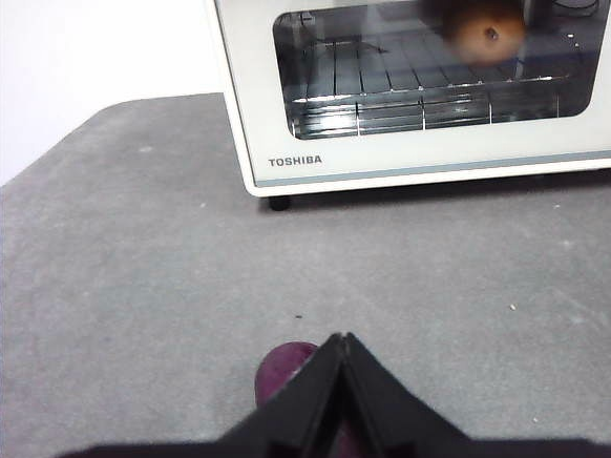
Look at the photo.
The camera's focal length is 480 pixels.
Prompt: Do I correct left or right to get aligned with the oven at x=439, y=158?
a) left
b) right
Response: b

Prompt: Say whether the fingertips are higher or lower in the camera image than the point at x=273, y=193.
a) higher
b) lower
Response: b

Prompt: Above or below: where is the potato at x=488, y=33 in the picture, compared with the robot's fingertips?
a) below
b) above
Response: b

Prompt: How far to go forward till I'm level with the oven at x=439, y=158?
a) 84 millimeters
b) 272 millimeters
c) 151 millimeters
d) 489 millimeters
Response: b

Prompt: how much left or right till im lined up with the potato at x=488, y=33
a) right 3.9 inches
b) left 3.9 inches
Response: a

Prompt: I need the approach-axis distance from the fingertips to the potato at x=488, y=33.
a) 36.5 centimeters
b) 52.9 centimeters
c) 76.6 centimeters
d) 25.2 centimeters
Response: d

